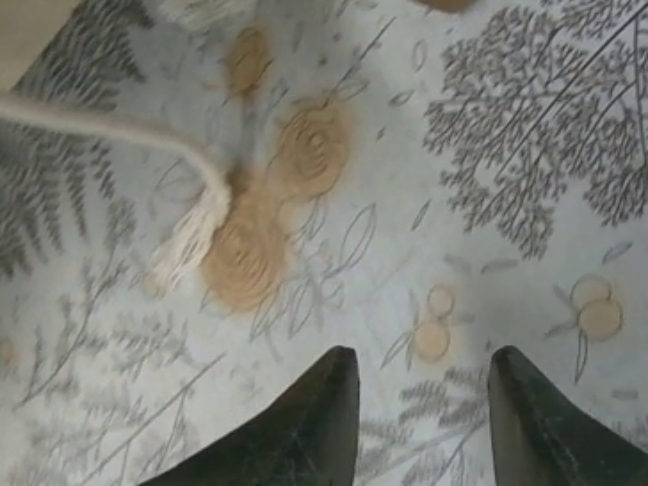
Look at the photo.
how far away is the spot at pixel 125,180 from the camera in this shot
Answer in centimeters. -> about 29.0cm
For this image, determine the depth of the spot at pixel 508,116. Answer in centimeters. -> about 18.6cm
Tell me the distance from the viewpoint to the spot at pixel 392,64. Answer in centimeters. -> about 20.9cm
